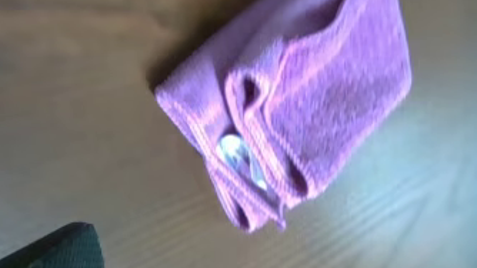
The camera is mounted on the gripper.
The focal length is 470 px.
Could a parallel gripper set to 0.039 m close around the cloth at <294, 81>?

No.

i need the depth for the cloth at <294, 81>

225 mm.

